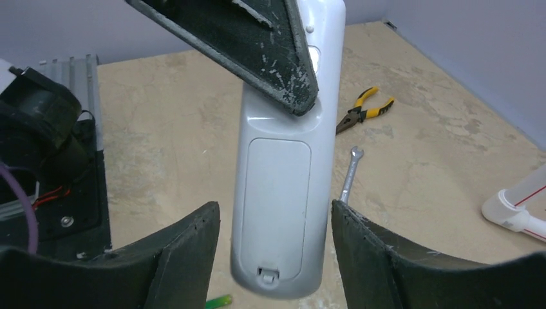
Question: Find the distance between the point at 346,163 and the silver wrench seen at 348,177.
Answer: That's roughly 2.7 centimetres.

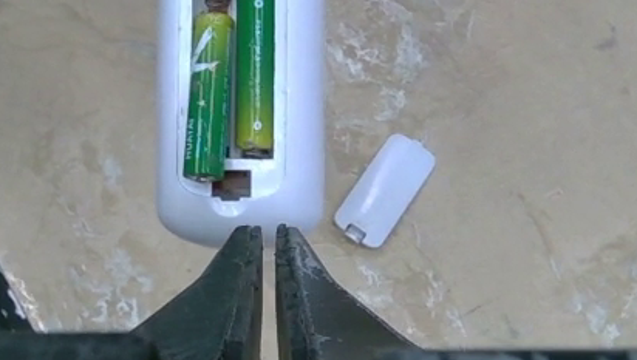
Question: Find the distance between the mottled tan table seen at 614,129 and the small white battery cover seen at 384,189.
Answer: That's roughly 12.7 centimetres.

